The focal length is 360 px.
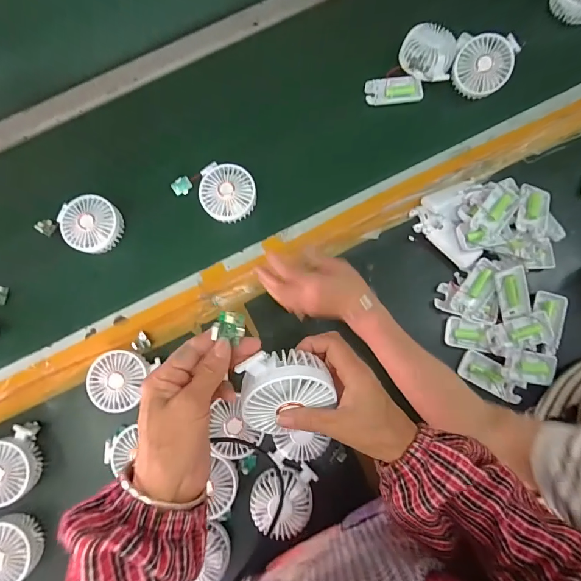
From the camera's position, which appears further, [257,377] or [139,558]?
[257,377]

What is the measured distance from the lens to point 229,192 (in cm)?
56.4

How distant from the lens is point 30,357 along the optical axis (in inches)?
22.14

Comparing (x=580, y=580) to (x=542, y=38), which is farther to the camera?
(x=542, y=38)

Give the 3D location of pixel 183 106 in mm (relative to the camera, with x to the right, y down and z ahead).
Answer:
(-185, -318, 621)

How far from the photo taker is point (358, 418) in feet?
1.031

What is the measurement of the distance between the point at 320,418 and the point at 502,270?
41.5 cm

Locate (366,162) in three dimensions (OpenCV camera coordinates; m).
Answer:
(0.131, -0.220, 0.621)

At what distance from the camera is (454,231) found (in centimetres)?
56.3

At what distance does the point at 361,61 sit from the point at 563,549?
67.7 centimetres

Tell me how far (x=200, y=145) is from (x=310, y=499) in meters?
0.599

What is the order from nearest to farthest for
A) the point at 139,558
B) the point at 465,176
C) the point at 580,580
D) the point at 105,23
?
the point at 139,558 < the point at 580,580 < the point at 465,176 < the point at 105,23

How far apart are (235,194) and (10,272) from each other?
1.271 ft

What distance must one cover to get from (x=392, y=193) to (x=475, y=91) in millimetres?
221

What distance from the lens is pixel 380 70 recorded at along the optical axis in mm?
608

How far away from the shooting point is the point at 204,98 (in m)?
0.629

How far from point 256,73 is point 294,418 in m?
0.592

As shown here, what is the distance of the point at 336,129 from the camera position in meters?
0.634

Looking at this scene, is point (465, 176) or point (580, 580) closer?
point (580, 580)

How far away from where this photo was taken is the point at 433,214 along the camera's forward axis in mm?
585

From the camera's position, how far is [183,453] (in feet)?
0.830

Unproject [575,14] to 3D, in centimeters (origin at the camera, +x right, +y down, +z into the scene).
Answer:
(49.2, -47.5, 62.2)

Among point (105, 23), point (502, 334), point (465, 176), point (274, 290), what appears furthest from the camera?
point (105, 23)
